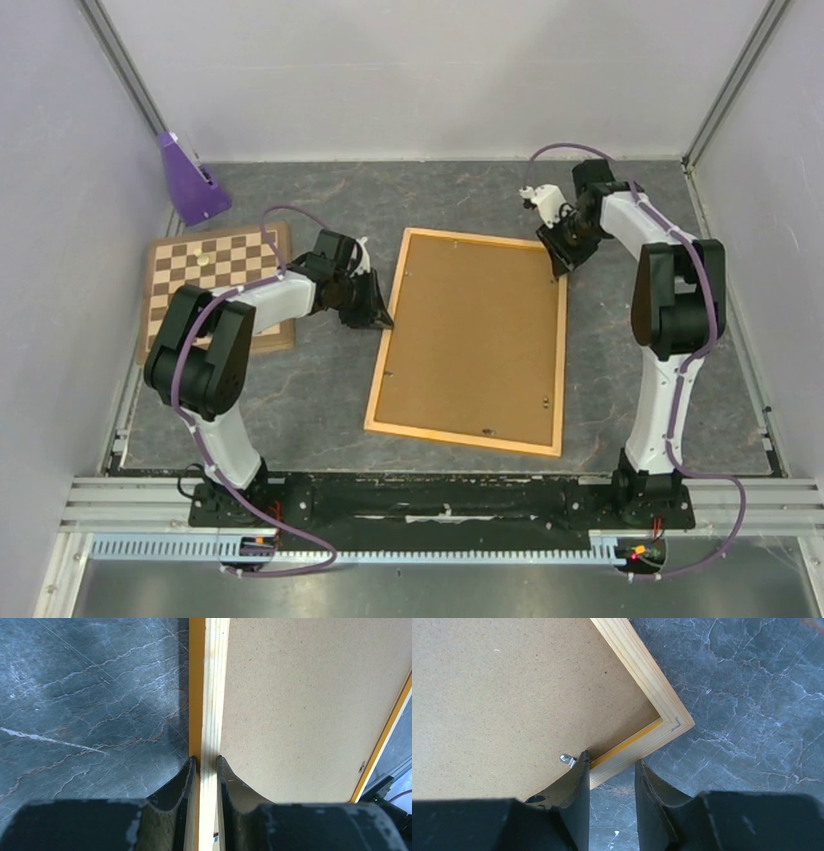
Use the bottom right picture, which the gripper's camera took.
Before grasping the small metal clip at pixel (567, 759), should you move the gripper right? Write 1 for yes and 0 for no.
0
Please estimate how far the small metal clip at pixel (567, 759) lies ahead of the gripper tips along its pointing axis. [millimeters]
7 mm
